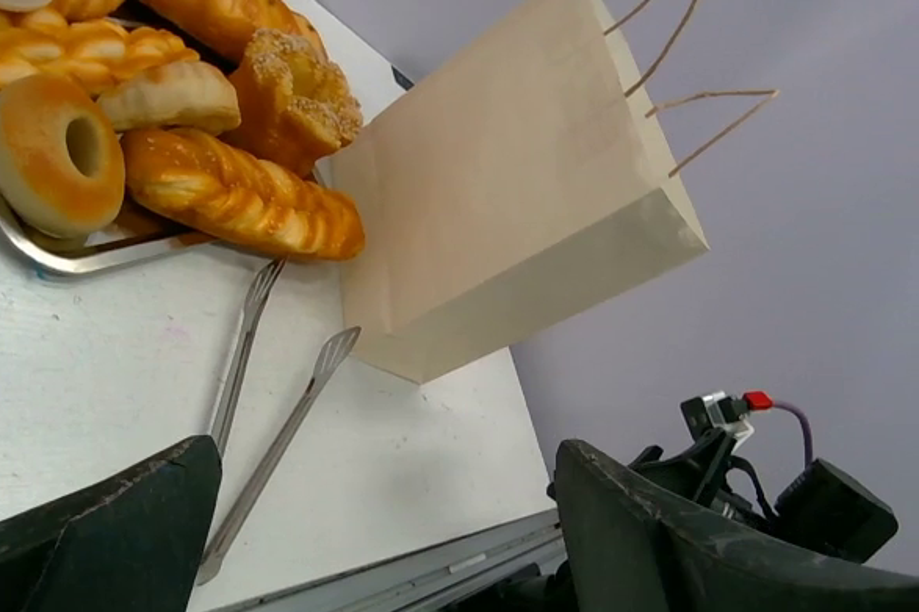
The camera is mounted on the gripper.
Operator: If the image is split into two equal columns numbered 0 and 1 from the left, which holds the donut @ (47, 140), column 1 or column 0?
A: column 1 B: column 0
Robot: B: column 0
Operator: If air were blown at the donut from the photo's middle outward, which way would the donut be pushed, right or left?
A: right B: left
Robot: B: left
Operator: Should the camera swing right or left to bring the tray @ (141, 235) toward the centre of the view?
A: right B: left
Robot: B: left
